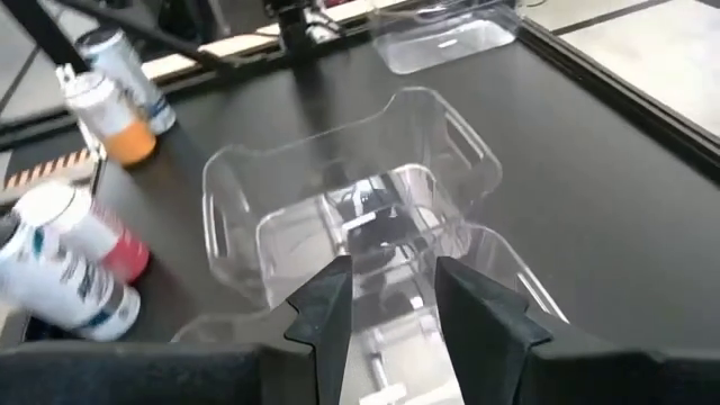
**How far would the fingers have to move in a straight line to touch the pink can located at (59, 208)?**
It's 14.2 in.

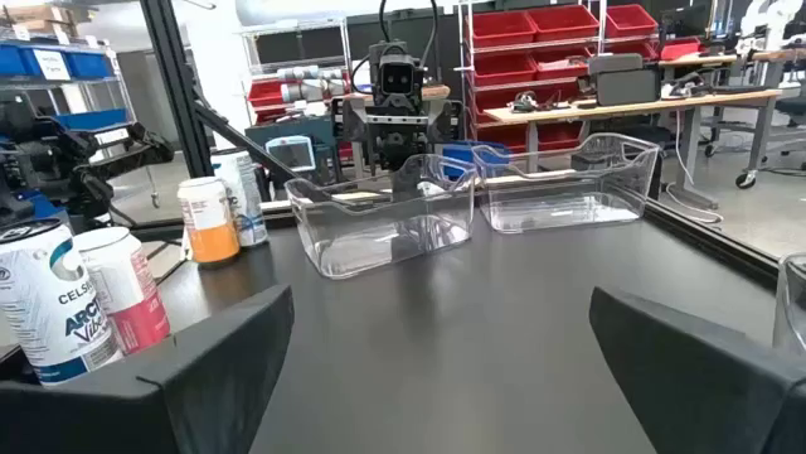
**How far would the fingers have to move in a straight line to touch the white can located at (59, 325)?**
It's 14.1 in.

